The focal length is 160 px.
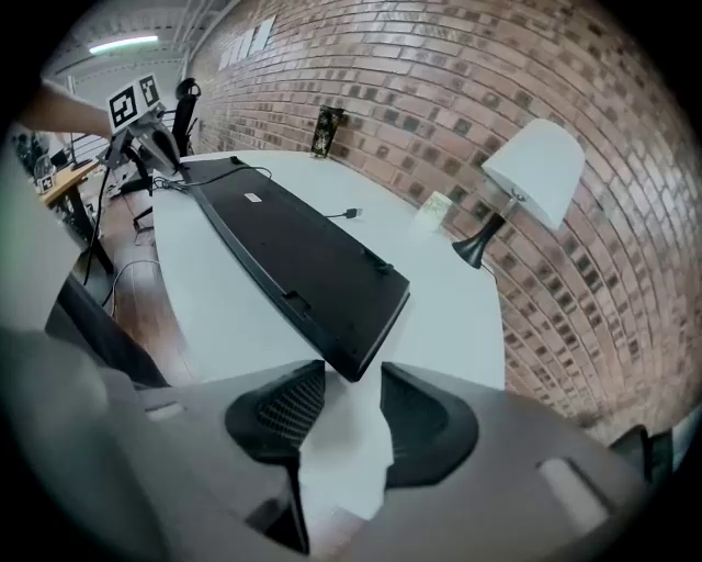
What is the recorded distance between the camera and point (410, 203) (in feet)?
1.673

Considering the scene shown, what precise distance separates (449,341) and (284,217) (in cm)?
24.0

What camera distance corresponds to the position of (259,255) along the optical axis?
131 mm

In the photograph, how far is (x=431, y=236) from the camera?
0.375 metres

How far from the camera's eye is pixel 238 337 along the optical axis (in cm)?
10.2

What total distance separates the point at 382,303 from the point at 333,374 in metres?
0.072

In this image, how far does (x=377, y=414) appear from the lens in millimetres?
100

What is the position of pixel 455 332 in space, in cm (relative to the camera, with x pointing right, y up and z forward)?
(13.1, -6.6, 18.5)

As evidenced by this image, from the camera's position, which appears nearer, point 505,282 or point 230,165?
point 230,165

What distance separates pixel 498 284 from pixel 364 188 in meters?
0.527

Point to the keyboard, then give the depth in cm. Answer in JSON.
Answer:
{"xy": [291, 258], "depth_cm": 14.2}

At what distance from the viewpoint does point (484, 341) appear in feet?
0.632

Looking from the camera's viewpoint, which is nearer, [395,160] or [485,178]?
[485,178]

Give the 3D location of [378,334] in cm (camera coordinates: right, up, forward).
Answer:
(2.1, -4.2, 12.5)

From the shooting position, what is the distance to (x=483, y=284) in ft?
1.040

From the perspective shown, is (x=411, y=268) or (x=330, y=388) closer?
(x=330, y=388)

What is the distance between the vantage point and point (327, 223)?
0.656ft

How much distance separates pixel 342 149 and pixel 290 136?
0.366 metres
